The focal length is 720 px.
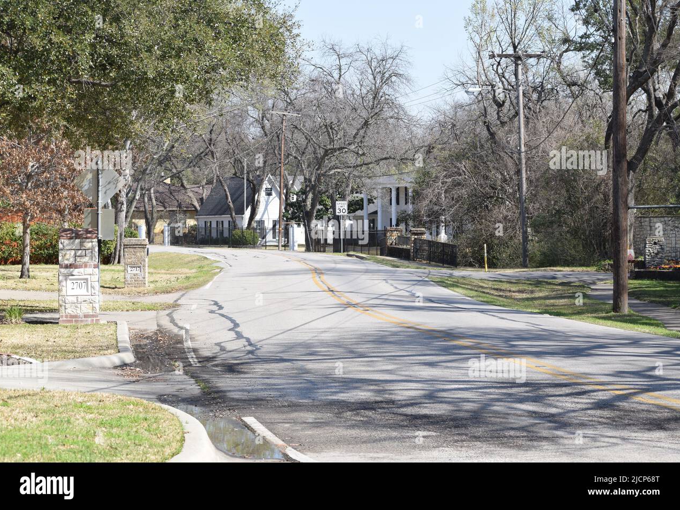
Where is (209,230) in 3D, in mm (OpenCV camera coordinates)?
(-12942, -2467, 72058)

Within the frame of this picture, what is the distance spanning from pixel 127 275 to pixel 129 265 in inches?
14.0

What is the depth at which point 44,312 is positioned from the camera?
17.8 metres

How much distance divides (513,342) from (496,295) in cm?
1181

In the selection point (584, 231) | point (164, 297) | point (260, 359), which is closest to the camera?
point (260, 359)

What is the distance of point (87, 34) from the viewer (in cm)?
1365

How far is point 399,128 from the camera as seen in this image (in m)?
55.8

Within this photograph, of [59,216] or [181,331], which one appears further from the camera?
[59,216]

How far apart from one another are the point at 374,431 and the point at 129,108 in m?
12.0

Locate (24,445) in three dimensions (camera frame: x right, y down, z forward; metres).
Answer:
(-2.71, 1.64, 6.21)

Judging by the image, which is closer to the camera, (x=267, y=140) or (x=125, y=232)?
(x=125, y=232)

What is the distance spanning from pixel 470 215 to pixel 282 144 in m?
18.1

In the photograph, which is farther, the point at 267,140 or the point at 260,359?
the point at 267,140

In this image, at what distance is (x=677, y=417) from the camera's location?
7638mm

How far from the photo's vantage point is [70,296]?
15.6m

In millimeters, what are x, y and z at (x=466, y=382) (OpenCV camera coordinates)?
(1671, 1681, 9540)

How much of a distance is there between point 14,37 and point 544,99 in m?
35.9

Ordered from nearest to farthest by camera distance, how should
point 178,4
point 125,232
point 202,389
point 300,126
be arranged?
point 202,389, point 178,4, point 125,232, point 300,126

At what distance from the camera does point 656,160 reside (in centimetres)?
3441

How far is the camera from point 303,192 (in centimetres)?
6669

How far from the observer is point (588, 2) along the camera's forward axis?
3479 cm

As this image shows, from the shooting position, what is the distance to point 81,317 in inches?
615

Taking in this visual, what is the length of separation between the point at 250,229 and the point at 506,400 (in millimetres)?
58899
